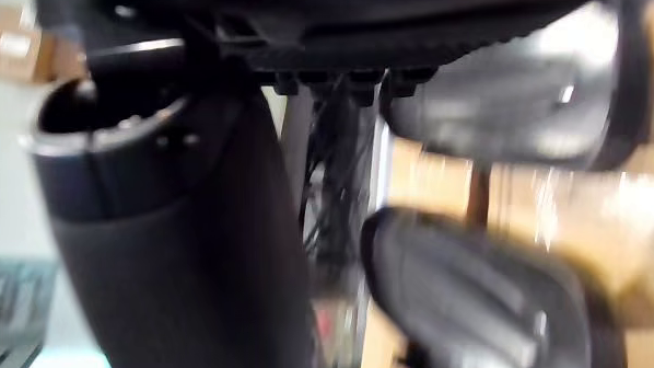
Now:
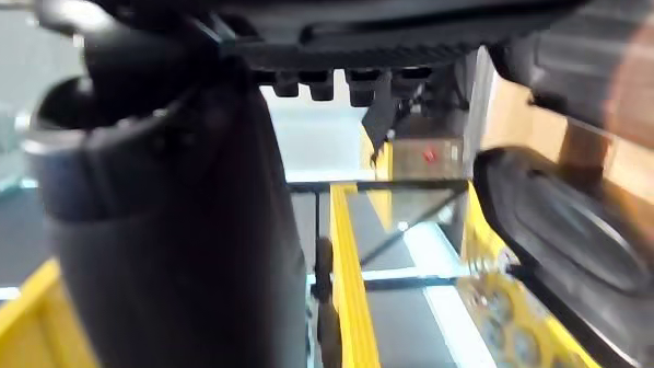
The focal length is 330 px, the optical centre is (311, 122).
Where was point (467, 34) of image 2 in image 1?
on the gripper
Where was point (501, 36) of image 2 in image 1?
on the gripper
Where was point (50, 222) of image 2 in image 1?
on the gripper
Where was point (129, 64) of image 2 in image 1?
on the gripper
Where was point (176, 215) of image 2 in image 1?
on the gripper
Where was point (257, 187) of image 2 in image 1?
on the gripper
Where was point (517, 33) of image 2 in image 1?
on the gripper
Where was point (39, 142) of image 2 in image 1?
on the gripper
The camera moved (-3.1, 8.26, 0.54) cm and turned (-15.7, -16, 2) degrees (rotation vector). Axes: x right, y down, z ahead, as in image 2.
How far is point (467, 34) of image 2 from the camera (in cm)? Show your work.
Same point in image 1: it moves with the camera, so can't triangulate
Estimated depth ≈ 6.2 cm
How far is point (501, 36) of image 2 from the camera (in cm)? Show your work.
Same point in image 1: it moves with the camera, so can't triangulate
Estimated depth ≈ 6.4 cm
